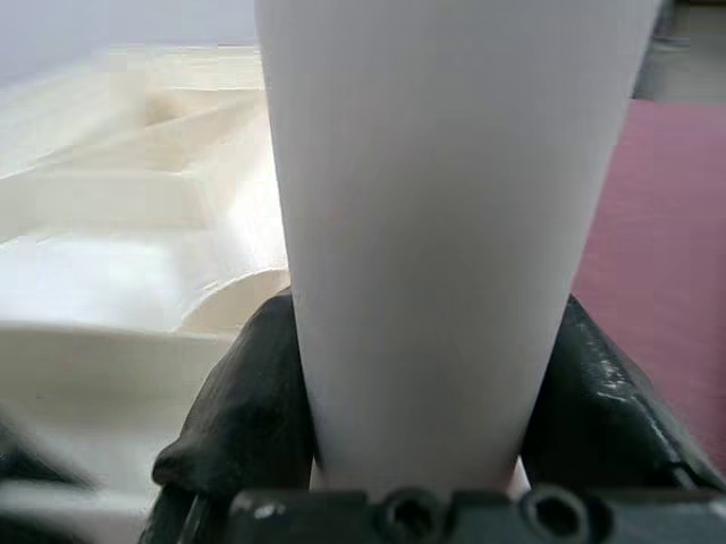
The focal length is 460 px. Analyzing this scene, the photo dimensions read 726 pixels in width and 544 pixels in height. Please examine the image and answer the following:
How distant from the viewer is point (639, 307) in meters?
0.199

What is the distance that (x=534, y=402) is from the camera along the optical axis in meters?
0.066

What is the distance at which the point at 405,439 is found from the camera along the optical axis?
0.063 metres

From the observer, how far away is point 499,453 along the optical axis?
6.7 centimetres

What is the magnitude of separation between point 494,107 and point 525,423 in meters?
0.046

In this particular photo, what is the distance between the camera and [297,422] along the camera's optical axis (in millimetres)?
62

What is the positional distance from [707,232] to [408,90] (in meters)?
0.255

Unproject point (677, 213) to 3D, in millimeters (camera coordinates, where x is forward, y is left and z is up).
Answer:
(262, -179, 31)

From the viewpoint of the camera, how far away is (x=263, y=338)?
0.067 m

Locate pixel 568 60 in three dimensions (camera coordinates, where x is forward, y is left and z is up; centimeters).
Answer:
(6.3, -2.8, 2.9)

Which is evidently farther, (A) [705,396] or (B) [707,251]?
(B) [707,251]

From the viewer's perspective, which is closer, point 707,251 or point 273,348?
point 273,348

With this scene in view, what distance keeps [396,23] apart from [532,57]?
19 mm

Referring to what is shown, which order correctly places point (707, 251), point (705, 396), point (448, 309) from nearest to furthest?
point (448, 309), point (705, 396), point (707, 251)

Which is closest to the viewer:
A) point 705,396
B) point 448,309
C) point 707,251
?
point 448,309

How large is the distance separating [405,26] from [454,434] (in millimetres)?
56

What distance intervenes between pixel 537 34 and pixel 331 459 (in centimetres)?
6.8

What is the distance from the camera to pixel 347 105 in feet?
0.213

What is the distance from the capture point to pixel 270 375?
0.199 feet

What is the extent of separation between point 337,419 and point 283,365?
11 millimetres

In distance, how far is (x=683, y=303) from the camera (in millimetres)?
201

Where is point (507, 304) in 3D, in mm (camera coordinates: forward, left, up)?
(55, -17, -4)
